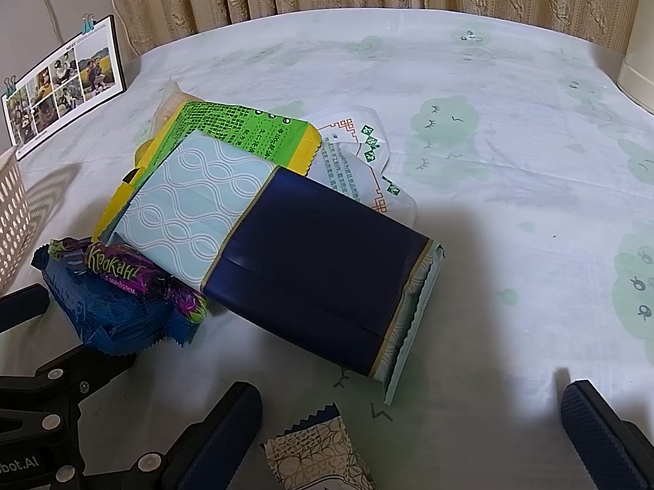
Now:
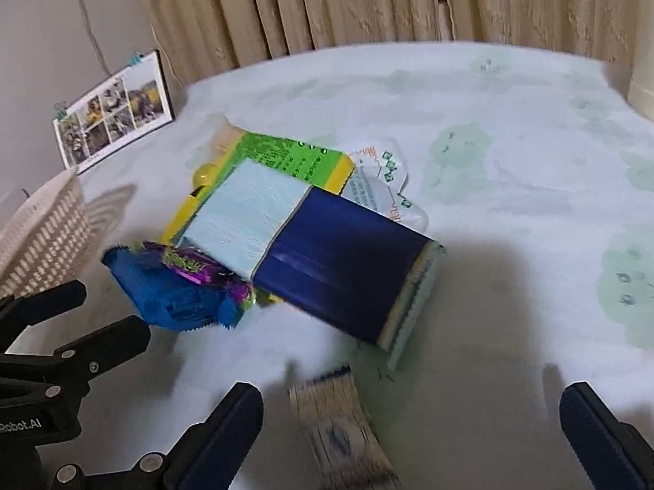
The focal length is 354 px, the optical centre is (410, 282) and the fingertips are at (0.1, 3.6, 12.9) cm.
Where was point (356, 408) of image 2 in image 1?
[351, 463]
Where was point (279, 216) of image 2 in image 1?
[236, 205]
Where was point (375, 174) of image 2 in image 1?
[354, 152]
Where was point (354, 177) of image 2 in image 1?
[327, 154]
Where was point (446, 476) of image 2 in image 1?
out of view
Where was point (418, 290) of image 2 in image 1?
[417, 303]
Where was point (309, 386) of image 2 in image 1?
[288, 434]
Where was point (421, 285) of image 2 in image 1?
[420, 297]
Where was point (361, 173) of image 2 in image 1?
[337, 151]
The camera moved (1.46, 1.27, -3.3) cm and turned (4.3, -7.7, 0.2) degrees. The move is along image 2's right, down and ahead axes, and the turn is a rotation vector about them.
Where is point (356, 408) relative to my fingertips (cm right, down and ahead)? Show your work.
Match in image 1: (351, 463)
Lens distortion: too large to triangulate
Estimated depth ≈ 11.8 cm
Right of the camera ≈ -1.9 cm
Down from the camera ≈ 4.4 cm
From the fingertips = (right, down, depth) - fingertips = (-1.9, 4.4, 11.8) - (0.1, 3.6, 12.9) = (-2.0, 0.8, -1.1) cm
Between the fingers? maybe
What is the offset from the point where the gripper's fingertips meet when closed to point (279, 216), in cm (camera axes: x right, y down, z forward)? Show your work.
Match in image 1: (236, 205)
Lens distortion: noticeable, but triangulation still works here
Corrected for the turn = (236, 205) rotated by (-4.3, 7.7, -0.2) degrees = (293, 236)
Parallax in y = 236 - 216 = 20 px
Pixels from centre = 236 - 282 = -46 px
Depth = (focal length * move down - pixels from centre * move ahead) / parallax = (354 * 1.27 - (-46) * (-3.3)) / 20 = (449.58 - 151.8) / 20 = 297.78 / 20 = 14.9 cm
Right of the camera ≈ -5.8 cm
Down from the camera ≈ -3.0 cm
From the fingertips = (right, down, depth) - fingertips = (-5.8, -3.0, 14.9) - (0.1, 3.6, 12.9) = (-5.9, -6.6, 2.0) cm
Between the fingers? no
